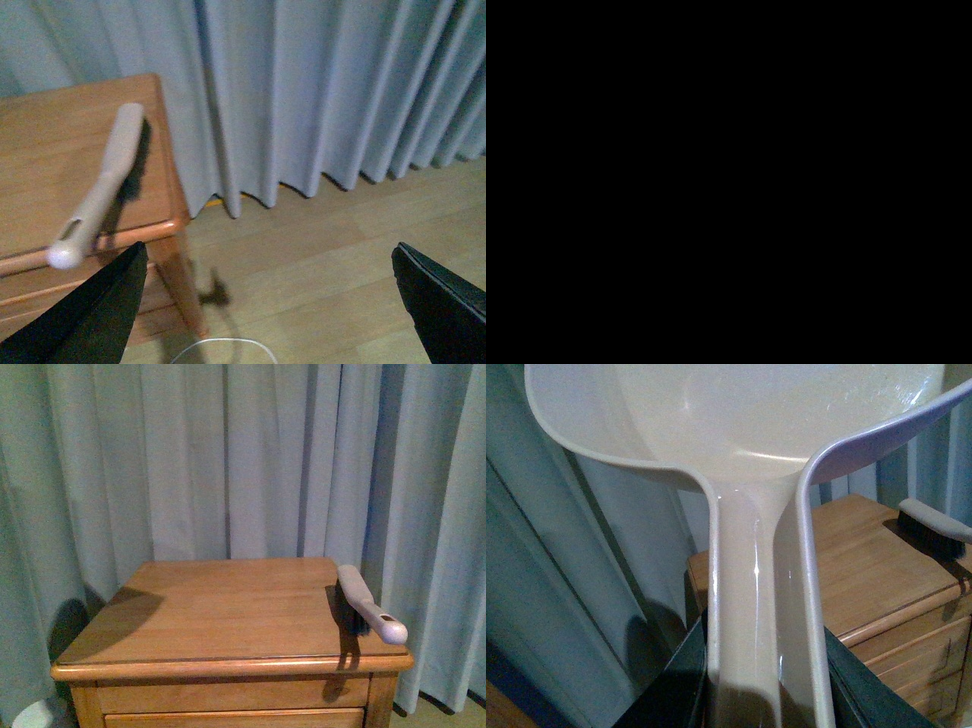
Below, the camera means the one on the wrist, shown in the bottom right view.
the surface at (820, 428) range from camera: 16 cm.
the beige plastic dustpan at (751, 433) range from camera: 17 cm.
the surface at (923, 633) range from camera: 49 cm.
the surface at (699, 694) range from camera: 7 cm.
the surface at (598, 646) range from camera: 79 cm.
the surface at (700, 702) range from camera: 7 cm.
